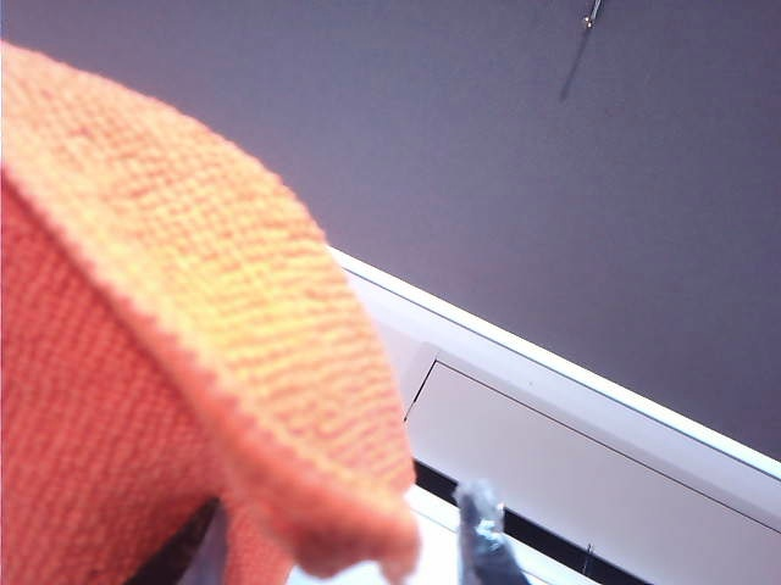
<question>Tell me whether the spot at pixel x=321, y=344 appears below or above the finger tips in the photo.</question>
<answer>above</answer>
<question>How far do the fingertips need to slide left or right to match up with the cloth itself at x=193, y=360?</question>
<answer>0.018 m left</answer>
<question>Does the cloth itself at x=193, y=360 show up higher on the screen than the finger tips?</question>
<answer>yes</answer>
